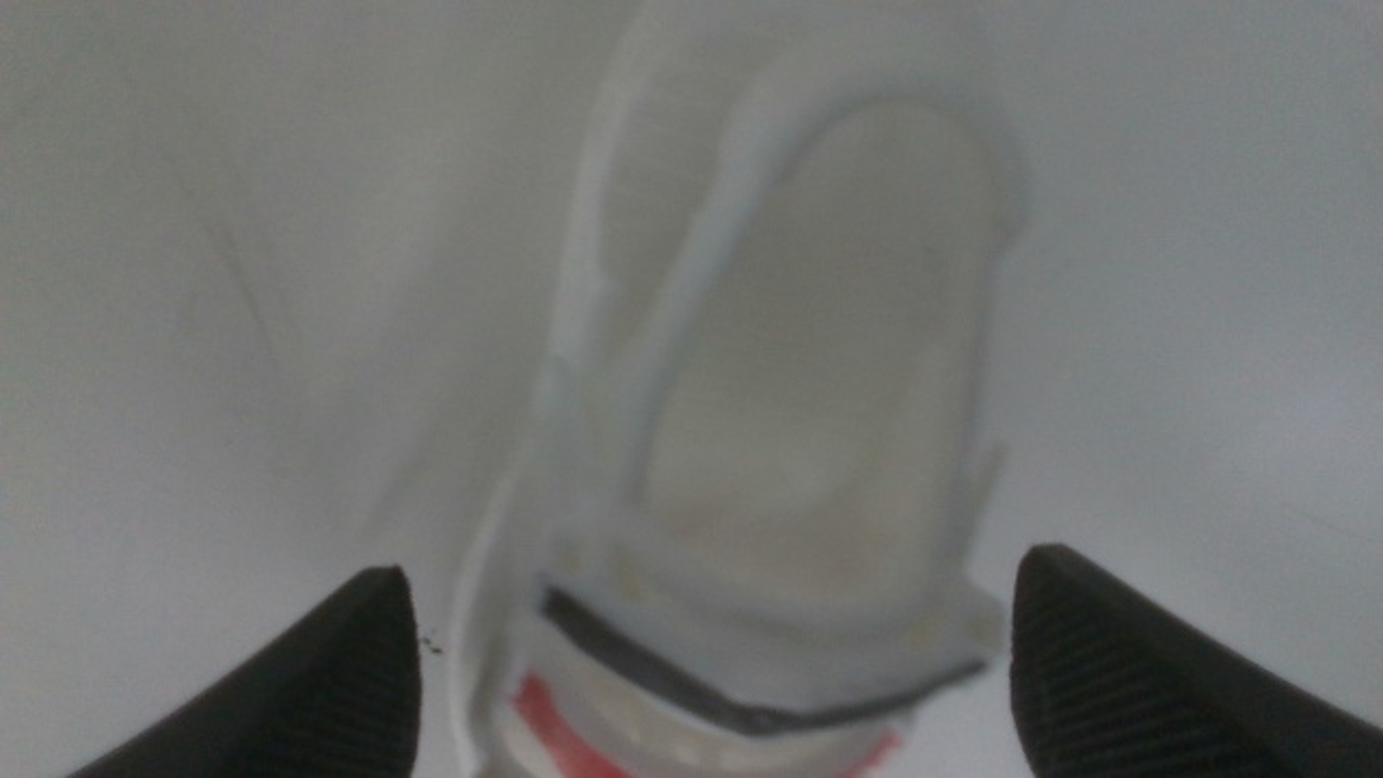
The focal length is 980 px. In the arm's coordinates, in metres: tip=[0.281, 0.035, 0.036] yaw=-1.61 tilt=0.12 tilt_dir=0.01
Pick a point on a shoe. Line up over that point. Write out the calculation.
Shoe: at (789, 411)
Spot straight below the gripper: (726, 538)
Gap right in the image: about 0.009 m
Gap up in the image: about 0.018 m
Image right, in the arm's axes = (cos(yaw), sin(yaw)) = (cos(-1.61), sin(-1.61)) = (-0.039, -0.999)
Image up, in the arm's axes = (-sin(yaw), cos(yaw)) = (0.999, -0.039)
Move = gap right * image right + gap up * image up = 0.009 * (-0.039, -0.999) + 0.018 * (0.999, -0.039) = (0.018, -0.010) m
New position = tip + move = (0.281, 0.035) + (0.018, -0.010) = (0.299, 0.025) m
Length of the move = sqrt(0.018^2 + (-0.010)^2) = 0.021 m
Already lined up (within 0.02 m)? 0.021 >= 0.02, so no
